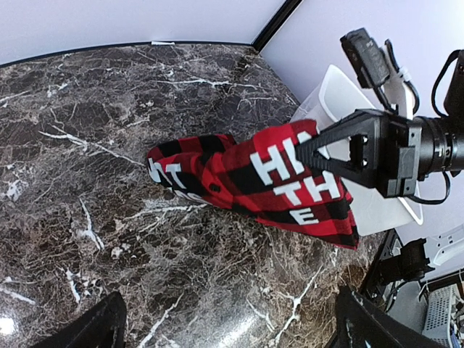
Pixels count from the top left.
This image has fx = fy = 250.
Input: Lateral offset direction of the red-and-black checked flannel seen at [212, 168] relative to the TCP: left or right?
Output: Left
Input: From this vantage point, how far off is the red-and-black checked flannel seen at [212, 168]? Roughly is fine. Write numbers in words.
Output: Twenty-six centimetres
